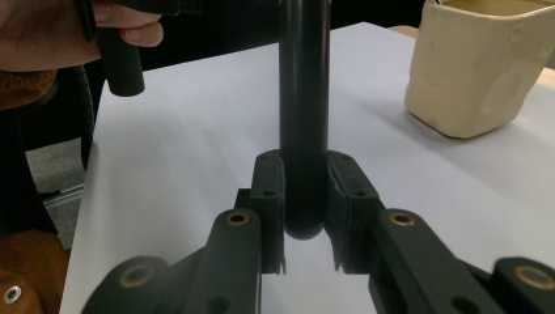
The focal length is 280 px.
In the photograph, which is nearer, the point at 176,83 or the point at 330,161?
the point at 330,161

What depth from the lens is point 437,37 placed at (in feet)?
0.77

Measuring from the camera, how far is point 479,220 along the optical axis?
0.20m

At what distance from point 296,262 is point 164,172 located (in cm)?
15.6

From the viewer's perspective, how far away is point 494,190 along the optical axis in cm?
21.4

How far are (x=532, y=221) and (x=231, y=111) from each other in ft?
0.96

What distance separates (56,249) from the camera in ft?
0.97

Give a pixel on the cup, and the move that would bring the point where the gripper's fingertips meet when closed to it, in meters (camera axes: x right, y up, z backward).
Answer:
(483,72), offset (0.151, 0.074, -0.105)

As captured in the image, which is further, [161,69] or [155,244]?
[161,69]

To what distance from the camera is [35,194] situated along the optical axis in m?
0.39

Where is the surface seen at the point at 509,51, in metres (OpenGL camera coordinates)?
(0.172, 0.078, -0.208)

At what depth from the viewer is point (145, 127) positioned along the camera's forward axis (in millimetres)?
336

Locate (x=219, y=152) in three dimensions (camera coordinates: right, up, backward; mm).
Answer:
(-57, 5, -285)

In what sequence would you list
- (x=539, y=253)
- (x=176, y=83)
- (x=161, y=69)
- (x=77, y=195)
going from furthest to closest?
(x=77, y=195) → (x=161, y=69) → (x=176, y=83) → (x=539, y=253)

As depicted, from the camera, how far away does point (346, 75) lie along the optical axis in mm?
393

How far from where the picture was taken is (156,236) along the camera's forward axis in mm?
212

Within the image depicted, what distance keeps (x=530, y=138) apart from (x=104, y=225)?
377mm

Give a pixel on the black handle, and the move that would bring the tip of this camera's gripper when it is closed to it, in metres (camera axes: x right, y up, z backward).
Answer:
[304,111], offset (-0.001, 0.021, 0.034)

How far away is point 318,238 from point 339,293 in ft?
0.13
